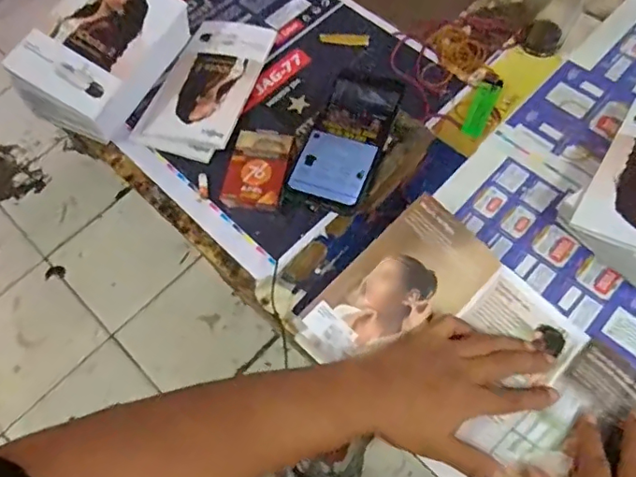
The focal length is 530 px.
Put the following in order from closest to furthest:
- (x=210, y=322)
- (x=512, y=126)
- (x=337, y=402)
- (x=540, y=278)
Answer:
1. (x=337, y=402)
2. (x=540, y=278)
3. (x=512, y=126)
4. (x=210, y=322)

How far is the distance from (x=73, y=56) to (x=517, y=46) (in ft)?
1.62

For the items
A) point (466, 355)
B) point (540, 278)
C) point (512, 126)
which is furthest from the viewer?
point (512, 126)

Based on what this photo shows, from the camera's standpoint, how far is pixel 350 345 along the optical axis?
1.561 feet

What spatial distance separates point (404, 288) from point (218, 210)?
0.697 ft

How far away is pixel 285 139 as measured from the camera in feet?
1.86

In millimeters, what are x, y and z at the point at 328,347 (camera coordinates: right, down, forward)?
(10, 98, 478)

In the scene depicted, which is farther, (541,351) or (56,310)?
(56,310)

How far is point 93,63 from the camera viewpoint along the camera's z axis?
575 millimetres

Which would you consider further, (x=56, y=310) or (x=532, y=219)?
(x=56, y=310)

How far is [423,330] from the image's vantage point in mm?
469

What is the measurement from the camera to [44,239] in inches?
57.60

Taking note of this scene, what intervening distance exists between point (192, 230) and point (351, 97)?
213mm

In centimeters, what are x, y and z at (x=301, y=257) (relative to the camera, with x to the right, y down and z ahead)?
(-1.6, 1.9, 52.7)

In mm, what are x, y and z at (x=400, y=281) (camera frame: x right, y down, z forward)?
(77, 39, 483)

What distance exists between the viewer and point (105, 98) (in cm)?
57.5

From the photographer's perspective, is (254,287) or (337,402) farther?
(254,287)

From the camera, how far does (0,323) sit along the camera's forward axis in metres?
1.37

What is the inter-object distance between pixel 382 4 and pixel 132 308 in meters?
0.97

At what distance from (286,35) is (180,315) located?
838 mm

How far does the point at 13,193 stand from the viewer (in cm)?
154.8

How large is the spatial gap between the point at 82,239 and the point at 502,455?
129.6 cm

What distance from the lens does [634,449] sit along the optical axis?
40.2 cm
